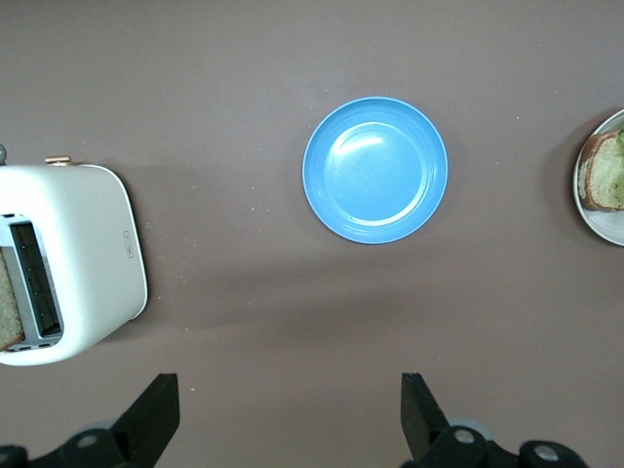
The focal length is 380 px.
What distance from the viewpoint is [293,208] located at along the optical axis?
0.548 metres

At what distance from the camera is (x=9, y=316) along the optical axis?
40.5cm

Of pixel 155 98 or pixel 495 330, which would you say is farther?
pixel 495 330

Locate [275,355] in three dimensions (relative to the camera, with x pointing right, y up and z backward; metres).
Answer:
(-0.061, -0.181, -0.583)

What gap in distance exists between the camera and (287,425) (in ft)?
1.972

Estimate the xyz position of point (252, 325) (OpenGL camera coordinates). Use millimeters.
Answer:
(-96, -133, -576)

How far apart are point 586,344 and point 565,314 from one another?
0.061m

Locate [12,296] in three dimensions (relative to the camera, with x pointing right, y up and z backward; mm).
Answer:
(-331, -64, -409)

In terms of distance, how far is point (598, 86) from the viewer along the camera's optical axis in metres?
0.516

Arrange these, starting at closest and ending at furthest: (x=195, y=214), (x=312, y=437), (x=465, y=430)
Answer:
(x=465, y=430) → (x=195, y=214) → (x=312, y=437)

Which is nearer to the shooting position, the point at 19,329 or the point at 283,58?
the point at 19,329

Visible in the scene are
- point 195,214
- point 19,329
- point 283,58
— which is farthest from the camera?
point 195,214

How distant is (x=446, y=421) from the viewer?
11.5 cm

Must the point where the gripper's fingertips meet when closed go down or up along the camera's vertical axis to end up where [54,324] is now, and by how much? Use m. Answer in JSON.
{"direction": "down", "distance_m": 0.038}

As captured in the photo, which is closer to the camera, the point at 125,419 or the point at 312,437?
the point at 125,419

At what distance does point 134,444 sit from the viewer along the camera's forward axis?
4.50 inches

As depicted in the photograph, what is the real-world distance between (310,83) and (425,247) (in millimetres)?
285

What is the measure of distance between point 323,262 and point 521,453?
1.517ft

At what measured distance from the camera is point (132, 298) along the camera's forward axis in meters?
0.512

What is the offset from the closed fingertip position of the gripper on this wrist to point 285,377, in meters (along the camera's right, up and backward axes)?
(-0.036, -0.156, -0.424)

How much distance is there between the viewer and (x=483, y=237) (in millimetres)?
550

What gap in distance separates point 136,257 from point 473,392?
21.55 inches

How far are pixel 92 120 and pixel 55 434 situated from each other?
504mm

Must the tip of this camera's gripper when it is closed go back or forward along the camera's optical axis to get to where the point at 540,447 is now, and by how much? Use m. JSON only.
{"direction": "back", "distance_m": 0.067}

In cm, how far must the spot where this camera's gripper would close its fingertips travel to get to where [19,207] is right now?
38.2

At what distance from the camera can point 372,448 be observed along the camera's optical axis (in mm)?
605

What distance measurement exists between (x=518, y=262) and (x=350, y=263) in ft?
0.813
